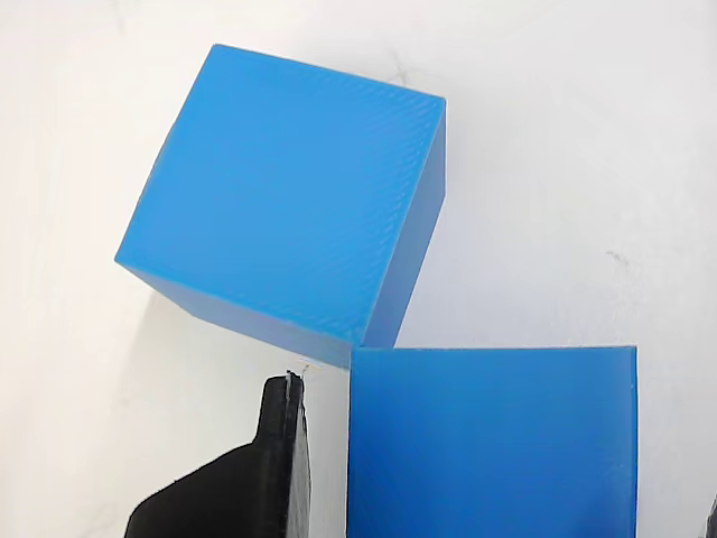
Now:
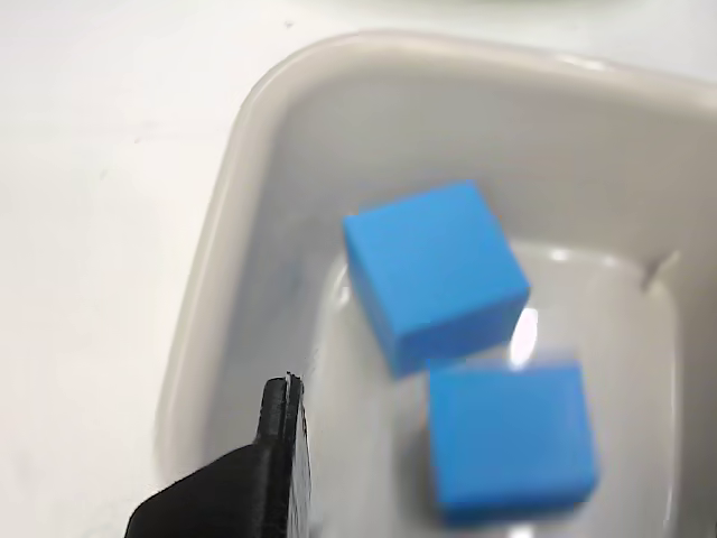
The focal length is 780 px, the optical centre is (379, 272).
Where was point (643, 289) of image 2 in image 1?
out of view
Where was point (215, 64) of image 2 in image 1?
out of view
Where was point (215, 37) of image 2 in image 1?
out of view
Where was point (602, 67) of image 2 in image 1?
out of view
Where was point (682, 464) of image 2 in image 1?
out of view
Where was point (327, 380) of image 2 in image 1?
out of view
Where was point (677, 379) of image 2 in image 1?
out of view
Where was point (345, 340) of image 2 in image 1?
out of view
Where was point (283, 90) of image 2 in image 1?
out of view
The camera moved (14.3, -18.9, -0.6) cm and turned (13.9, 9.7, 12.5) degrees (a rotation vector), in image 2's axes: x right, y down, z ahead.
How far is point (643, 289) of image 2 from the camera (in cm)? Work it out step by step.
In image 1: out of view, so can't triangulate
Depth ≈ 28.9 cm
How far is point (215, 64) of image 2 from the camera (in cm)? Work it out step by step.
In image 1: out of view, so can't triangulate
Depth ≈ 34.6 cm
